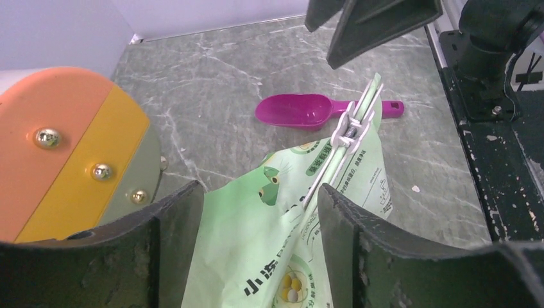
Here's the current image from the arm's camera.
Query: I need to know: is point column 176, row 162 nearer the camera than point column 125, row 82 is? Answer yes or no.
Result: yes
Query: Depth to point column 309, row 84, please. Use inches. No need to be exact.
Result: 20 in
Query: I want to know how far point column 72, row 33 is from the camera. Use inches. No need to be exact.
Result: 23 in
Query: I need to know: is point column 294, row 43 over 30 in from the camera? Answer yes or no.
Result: no
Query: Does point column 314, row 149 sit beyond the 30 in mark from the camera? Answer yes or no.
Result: no
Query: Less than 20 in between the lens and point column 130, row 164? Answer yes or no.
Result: yes
